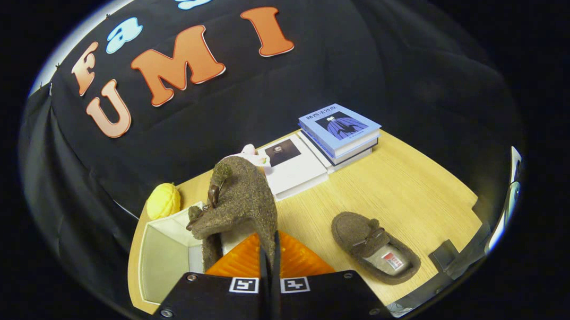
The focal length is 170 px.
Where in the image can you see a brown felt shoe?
(239, 200)

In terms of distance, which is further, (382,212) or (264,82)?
(264,82)

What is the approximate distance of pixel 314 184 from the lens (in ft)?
1.502

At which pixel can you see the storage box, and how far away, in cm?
(162, 258), 26.7 cm

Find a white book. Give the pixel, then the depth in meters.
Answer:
(292, 171), 0.489 meters

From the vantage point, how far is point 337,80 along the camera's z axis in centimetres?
72.7

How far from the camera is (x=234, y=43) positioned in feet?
1.716

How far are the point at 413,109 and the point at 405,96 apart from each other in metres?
0.104

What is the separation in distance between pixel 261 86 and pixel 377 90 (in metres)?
0.606

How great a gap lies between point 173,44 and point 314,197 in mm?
829

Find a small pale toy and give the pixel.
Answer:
(252, 155)

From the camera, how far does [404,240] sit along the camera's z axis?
0.240 meters

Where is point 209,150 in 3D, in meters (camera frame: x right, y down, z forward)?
(-0.352, -0.050, 0.758)

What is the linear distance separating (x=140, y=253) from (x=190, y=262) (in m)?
0.173

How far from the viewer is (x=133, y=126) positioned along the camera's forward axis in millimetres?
562

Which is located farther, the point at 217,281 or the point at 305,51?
the point at 305,51

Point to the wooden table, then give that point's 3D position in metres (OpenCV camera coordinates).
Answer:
[414, 189], at (0.312, 0.081, 0.325)

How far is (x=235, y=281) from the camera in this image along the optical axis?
60 mm

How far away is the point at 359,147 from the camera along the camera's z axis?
42.9cm

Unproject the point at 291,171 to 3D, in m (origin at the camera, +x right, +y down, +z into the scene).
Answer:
(0.019, 0.037, 0.489)

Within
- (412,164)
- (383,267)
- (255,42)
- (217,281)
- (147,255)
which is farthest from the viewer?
(255,42)

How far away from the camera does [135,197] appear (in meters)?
0.751
